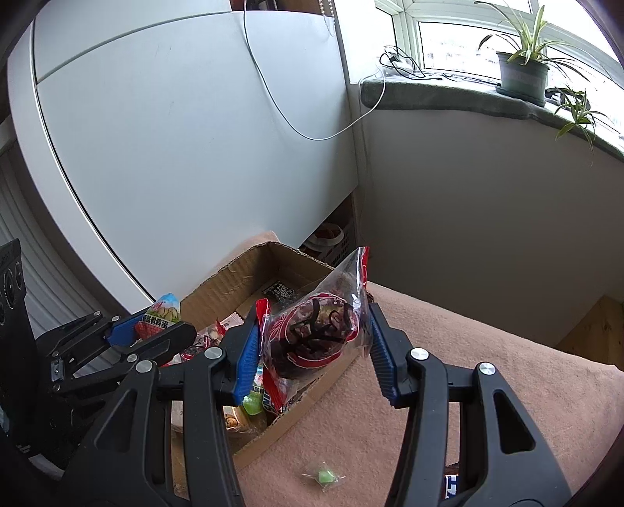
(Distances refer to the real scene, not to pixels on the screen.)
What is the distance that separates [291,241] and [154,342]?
449 mm

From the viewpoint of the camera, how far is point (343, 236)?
29.85 inches

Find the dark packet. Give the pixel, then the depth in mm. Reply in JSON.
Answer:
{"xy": [281, 291], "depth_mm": 300}

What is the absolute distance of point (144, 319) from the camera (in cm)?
12.9

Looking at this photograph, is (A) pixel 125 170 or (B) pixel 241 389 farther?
(A) pixel 125 170

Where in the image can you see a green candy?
(324, 477)

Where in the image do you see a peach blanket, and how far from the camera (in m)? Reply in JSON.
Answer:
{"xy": [449, 351], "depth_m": 0.205}

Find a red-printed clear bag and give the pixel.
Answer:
[320, 328]

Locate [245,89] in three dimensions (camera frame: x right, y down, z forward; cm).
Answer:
(-11.1, -25.6, 32.0)

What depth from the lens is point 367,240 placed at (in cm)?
85.8

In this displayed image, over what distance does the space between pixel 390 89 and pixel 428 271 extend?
0.582 meters

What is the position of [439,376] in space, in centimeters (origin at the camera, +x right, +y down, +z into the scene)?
(4.1, 4.2, 6.2)

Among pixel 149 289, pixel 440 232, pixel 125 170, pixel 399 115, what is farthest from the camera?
pixel 440 232

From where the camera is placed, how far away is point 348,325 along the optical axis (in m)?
0.091

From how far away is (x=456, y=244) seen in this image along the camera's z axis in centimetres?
62.4

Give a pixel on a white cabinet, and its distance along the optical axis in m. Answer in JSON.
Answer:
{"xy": [176, 137], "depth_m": 0.263}

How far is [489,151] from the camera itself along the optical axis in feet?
1.357

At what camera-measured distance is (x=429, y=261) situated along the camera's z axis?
2.390ft

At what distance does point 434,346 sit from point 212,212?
35.7 cm

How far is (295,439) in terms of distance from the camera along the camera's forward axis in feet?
0.559

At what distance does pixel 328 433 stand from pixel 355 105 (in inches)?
26.54

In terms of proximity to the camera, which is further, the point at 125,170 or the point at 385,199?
the point at 385,199
